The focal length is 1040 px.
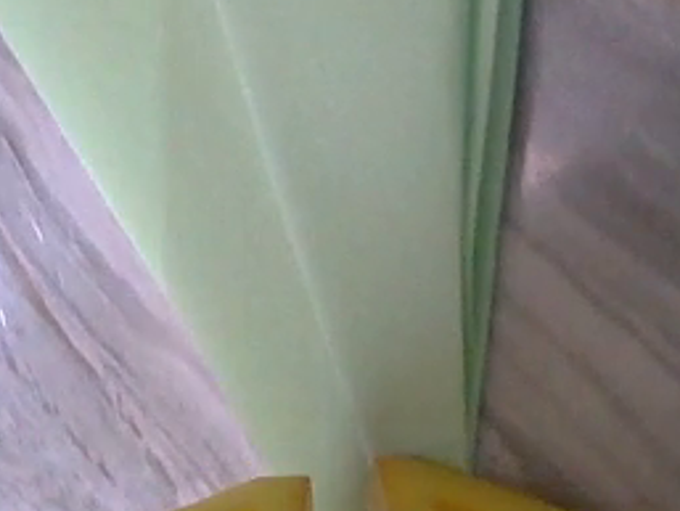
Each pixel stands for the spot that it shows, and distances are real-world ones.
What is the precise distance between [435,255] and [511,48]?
19mm

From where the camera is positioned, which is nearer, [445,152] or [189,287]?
[445,152]

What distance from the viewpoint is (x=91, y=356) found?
0.120 metres

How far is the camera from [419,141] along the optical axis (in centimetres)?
7.9

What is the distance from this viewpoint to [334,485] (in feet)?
0.331

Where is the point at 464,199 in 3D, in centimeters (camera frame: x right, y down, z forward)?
(0.9, -0.4, 7.9)

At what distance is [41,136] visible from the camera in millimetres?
111

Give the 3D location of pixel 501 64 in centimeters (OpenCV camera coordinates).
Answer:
(1.1, -1.4, 7.2)

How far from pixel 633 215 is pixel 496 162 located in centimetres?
1.1

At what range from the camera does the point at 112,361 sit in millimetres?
118

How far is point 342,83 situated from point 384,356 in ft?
0.080

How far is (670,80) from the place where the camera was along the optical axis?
0.066m

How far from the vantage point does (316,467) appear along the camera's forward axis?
3.99 inches

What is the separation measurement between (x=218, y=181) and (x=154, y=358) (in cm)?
2.7

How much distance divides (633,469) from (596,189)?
0.022m

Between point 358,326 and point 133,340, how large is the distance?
0.034 metres

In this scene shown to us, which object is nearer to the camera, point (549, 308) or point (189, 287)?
point (549, 308)

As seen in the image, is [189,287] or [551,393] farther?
[189,287]

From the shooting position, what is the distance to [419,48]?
75mm

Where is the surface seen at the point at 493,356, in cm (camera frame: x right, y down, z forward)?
(1.2, 0.8, 8.4)

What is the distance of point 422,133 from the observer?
0.257 feet
